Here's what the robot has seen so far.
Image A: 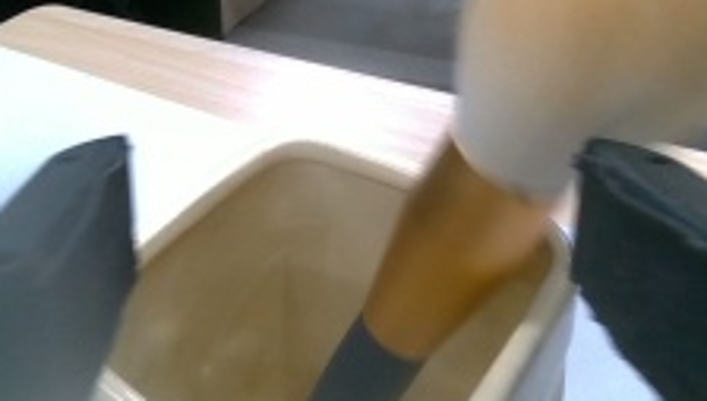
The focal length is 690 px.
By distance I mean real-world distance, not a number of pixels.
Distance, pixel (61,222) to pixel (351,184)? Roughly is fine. 9 centimetres
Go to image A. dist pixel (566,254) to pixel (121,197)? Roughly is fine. 8 centimetres
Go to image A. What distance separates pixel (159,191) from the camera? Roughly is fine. 33 centimetres
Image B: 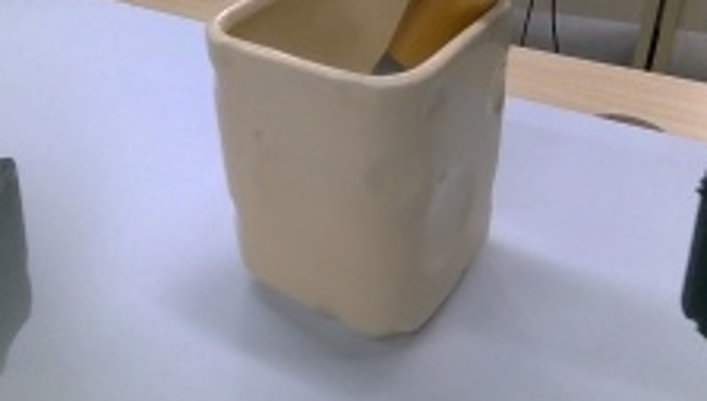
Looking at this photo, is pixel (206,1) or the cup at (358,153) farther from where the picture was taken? pixel (206,1)
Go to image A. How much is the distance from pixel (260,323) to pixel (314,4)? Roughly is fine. 188 centimetres
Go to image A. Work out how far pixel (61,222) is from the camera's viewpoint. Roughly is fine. 8 centimetres
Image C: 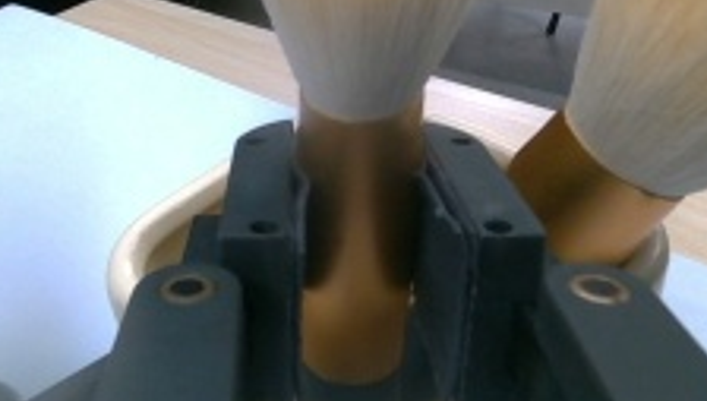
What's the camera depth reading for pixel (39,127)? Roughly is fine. 37 centimetres
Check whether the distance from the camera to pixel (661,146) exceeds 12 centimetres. no
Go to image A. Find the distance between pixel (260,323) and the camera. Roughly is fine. 19 centimetres
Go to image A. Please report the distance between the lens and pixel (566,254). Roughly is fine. 13 centimetres
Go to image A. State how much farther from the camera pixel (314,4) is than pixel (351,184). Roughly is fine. 180 centimetres
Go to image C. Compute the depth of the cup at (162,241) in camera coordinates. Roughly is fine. 13 centimetres
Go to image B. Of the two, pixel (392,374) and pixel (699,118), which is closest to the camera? pixel (392,374)
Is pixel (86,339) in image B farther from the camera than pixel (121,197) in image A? yes
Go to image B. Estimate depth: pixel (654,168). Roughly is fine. 33 centimetres
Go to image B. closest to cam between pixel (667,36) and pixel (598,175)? pixel (598,175)
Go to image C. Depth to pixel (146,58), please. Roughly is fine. 43 centimetres
